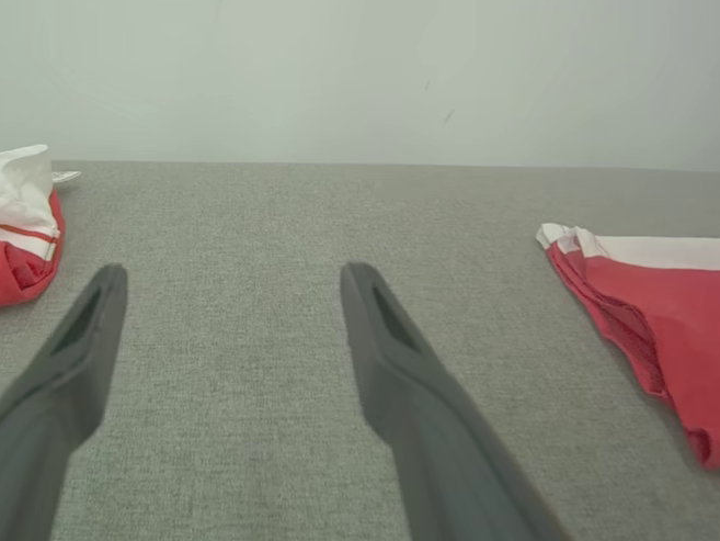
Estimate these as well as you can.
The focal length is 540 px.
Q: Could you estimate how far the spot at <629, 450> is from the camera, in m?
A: 0.252 meters
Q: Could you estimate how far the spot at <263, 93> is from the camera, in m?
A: 0.600 meters
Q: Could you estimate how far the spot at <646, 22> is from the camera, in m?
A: 0.668 meters
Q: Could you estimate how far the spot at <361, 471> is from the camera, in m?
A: 0.216 meters
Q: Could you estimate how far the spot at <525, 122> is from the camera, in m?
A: 0.697 meters
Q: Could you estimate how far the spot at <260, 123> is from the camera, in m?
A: 0.616 meters
